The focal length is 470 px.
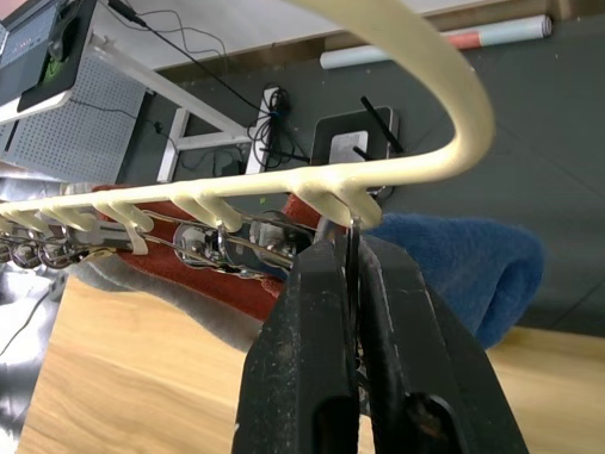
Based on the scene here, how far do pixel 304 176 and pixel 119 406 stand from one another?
52.3 centimetres

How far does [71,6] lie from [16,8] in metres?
0.261

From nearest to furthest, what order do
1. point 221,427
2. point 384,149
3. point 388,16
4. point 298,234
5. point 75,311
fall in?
point 388,16, point 298,234, point 221,427, point 75,311, point 384,149

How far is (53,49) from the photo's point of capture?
37.25 inches

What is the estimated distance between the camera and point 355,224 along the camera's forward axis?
9.0 centimetres

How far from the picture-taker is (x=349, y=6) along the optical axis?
6.6cm

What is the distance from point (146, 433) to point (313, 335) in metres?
0.493

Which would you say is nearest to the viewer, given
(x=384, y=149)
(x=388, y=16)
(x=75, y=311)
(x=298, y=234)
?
(x=388, y=16)

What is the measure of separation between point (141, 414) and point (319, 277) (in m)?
0.494

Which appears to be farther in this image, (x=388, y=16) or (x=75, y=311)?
(x=75, y=311)

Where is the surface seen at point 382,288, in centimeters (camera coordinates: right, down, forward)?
(1.3, 1.0, 7.5)

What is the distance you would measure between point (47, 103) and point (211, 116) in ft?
1.445

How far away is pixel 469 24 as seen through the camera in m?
1.083

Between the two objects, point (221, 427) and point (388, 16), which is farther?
point (221, 427)

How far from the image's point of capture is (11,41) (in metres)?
1.161

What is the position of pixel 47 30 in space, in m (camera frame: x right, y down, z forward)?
(-0.584, -0.449, 1.023)

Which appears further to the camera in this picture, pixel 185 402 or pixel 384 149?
pixel 384 149

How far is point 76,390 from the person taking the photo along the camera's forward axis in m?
0.573

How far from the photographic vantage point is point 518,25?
100.5 cm

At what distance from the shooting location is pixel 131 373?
0.525 metres

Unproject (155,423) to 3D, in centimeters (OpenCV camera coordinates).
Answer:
(-15.1, 20.1, 48.2)

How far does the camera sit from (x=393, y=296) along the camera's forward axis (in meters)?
0.073
